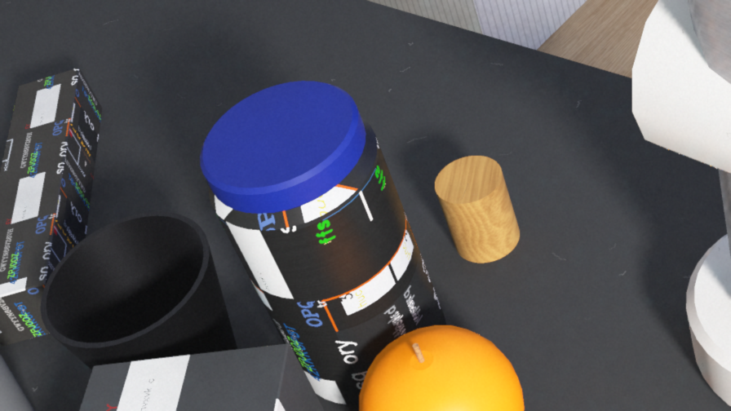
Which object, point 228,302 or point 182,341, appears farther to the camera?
point 228,302

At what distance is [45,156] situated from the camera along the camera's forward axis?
76.6 cm

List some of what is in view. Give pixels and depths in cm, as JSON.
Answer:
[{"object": "cylinder", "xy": [477, 209], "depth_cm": 61.8}, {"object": "box", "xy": [43, 192], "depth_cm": 73.9}, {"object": "cup", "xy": [138, 293], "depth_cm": 65.6}, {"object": "jar", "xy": [319, 229], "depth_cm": 51.4}]

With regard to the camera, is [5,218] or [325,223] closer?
[325,223]

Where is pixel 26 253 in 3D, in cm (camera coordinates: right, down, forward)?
(-19.3, 2.7, 70.2)

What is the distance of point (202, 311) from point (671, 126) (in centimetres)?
25.0

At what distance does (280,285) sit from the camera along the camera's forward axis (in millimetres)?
540

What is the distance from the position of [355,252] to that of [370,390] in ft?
0.20

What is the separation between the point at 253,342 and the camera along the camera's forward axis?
2.140 feet

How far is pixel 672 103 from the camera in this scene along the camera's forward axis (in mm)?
449

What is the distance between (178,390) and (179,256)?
11.1cm

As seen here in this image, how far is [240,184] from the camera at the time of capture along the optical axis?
1.667 feet

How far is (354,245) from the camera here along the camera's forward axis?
0.53 m

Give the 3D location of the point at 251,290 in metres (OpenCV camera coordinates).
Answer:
(-0.063, 0.047, 0.681)

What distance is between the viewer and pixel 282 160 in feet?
1.68

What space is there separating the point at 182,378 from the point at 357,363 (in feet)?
0.27

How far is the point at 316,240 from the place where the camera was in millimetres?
518
